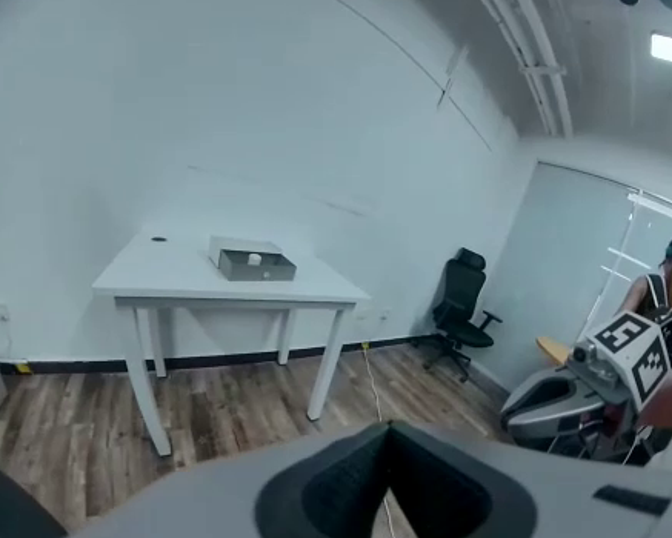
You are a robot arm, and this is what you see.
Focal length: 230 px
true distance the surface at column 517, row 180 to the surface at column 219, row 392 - 315 centimeters.
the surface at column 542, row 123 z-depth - 176 centimeters.
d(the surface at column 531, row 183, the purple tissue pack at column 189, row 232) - No purple tissue pack in view.
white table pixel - column 186, row 288
